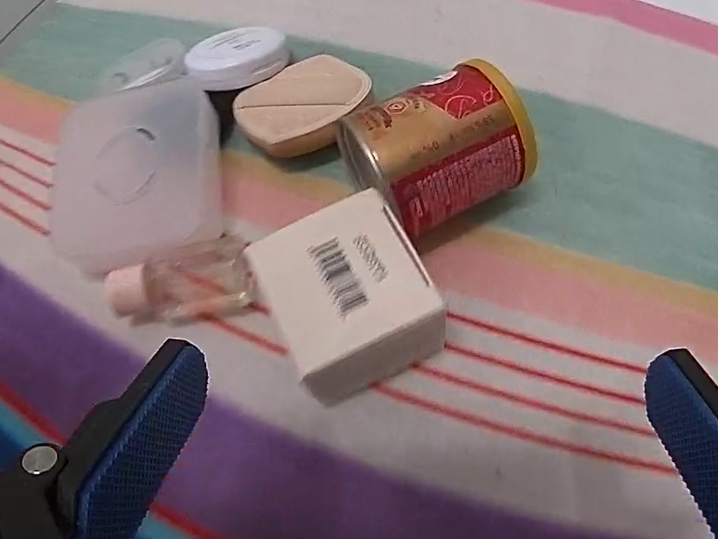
Prompt: Which of the beige compact or the pink cap @ (123, 285) does not have the other one to its left, from the camera's view?
Response: the pink cap

Prompt: If the lens is focused on the white round lid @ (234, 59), should I tell the photographer to turn the focus farther or nearer to sharpen the barcode?
Response: nearer

Prompt: Were the photo printed and hung upside down on a wall, which of the white round lid or the barcode would be seen nearer the ceiling?
Response: the barcode

Prompt: Which side edge of the image, right or left, would the pink cap @ (123, 285) reach first if pushed sideways along the shortest route out?
Response: left

Prompt: Should the camera pan right to bring the white round lid to the centre of the shot?
Response: no

Prompt: After turning the picture upside down, would the beige compact end up nearer the top edge than the barcode?
Response: no

